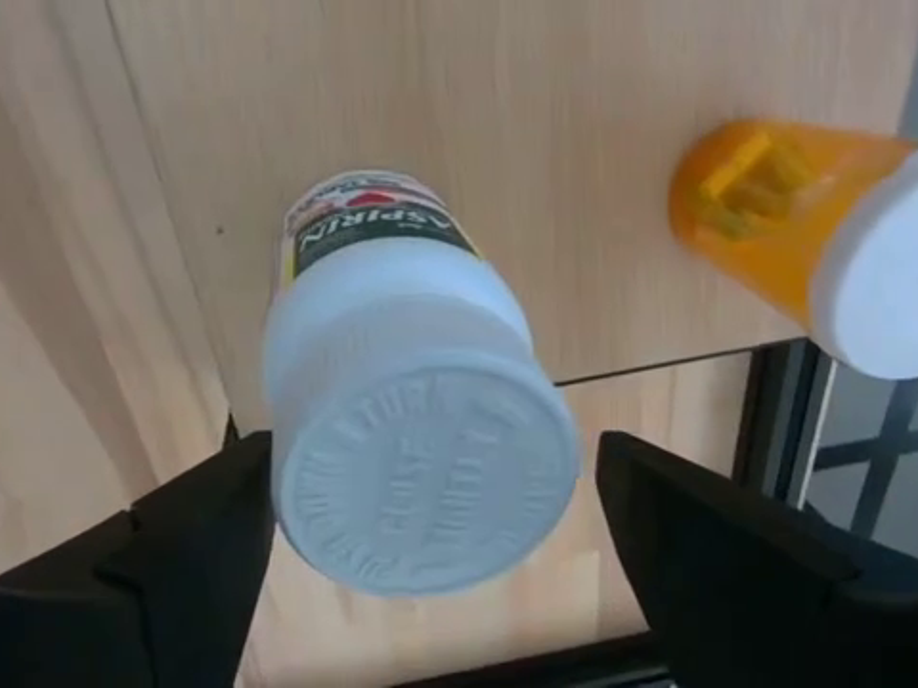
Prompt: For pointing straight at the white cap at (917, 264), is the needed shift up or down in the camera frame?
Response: up

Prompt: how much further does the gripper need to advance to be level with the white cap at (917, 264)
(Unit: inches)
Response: 0.8 inches

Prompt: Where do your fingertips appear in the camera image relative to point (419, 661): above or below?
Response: above

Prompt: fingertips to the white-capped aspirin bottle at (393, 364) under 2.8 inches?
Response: yes

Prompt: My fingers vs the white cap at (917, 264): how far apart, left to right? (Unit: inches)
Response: 3.5 inches to the right

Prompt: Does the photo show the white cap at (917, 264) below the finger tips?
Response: no

